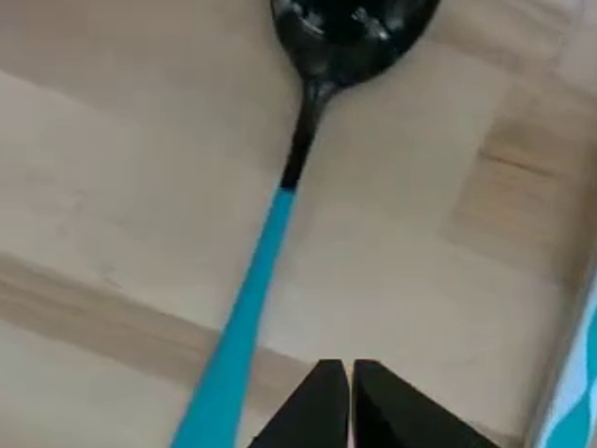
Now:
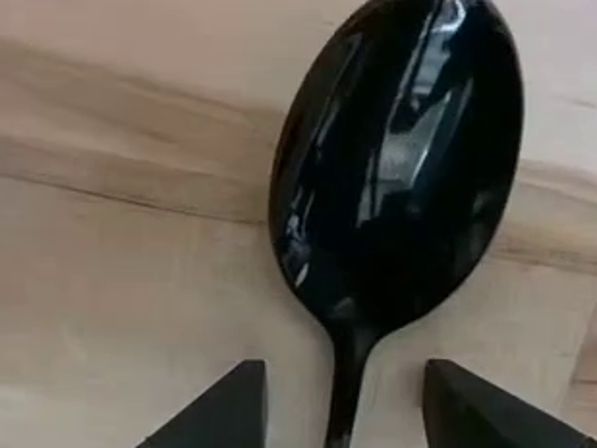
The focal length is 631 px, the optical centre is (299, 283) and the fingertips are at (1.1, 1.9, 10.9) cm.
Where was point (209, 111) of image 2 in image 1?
out of view
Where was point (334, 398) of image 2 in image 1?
[297, 131]
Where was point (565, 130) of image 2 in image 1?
out of view
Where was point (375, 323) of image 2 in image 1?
[337, 77]
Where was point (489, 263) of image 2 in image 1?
[432, 46]
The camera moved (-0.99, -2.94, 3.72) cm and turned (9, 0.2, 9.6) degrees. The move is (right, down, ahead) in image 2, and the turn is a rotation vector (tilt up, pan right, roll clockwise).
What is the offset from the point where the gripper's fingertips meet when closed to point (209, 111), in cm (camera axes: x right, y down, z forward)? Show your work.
In image 1: out of view, so can't triangulate
Depth: about 9.6 cm
Right of the camera = (x - centre x) * depth / focal length = (209 - 299) * 9.6 / 631 = -1.4 cm
Down from the camera = (y - centre y) * depth / focal length = (111 - 283) * 9.6 / 631 = -2.6 cm
From the fingertips = (right, down, depth) - fingertips = (-1.4, -2.6, 9.6) - (1.1, 1.9, 10.9) = (-2.5, -4.5, -1.3) cm
Between the fingers? no
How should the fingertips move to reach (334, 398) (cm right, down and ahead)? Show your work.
In image 1: (297, 131)
Lens distortion: small
Without the rotation = (297, 131) rotated by (-9, -0.2, -9.6) degrees = (278, 235)
Disparity in y = 235 - 398 = -163 px
Pixels from centre = 235 - 283 = -48 px
Depth = (focal length * move down - pixels from centre * move ahead) / disparity = (631 * (-2.94) - (-48) * 3.72) / (-163) = (-1855.14 - (-178.56)) / (-163) = -1676.58 / (-163) = 10.3 cm
Right of the camera = (x - centre x) * depth / focal length = (334 - 299) * 10.3 / 631 = 0.6 cm
Down from the camera = (y - centre y) * depth / focal length = (398 - 283) * 10.3 / 631 = 1.9 cm
From the fingertips = (right, down, depth) - fingertips = (0.6, 1.9, 10.3) - (1.1, 1.9, 10.9) = (-0.5, 0.0, -0.6) cm
Between the fingers? yes
